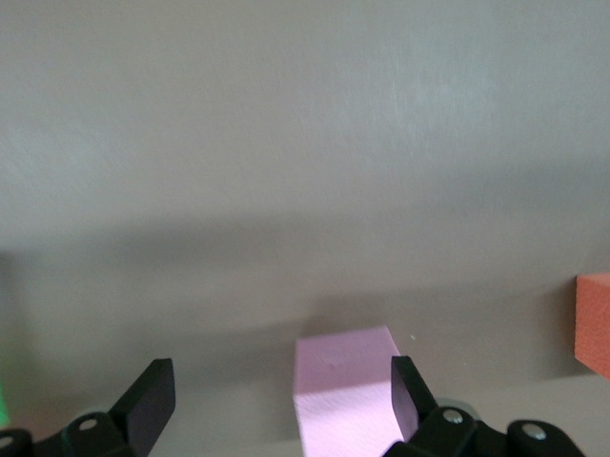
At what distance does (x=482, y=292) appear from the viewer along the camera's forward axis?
0.239 m

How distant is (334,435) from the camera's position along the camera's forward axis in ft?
0.612

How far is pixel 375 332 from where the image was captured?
240mm

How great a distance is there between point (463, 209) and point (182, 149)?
0.177 metres

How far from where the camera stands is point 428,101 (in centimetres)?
22.0

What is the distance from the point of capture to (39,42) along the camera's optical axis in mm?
209

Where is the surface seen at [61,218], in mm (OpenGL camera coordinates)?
(-152, 7, -226)

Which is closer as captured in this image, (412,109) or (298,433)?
(412,109)

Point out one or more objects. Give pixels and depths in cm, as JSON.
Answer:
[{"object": "orange cube", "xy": [596, 324], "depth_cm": 22.3}, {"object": "lone pink block", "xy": [345, 392], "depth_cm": 18.6}]

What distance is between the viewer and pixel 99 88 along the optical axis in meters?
0.214

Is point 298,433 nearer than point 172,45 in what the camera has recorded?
No

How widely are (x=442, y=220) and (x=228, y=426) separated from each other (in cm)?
19.9

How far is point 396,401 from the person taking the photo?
140 mm

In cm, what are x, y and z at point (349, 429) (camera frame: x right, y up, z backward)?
(2.1, -10.2, -18.6)

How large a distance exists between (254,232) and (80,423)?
0.142 meters

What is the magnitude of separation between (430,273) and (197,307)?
0.496 ft

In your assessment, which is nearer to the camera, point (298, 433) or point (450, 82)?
point (450, 82)

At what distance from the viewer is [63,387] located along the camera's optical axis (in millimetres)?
244
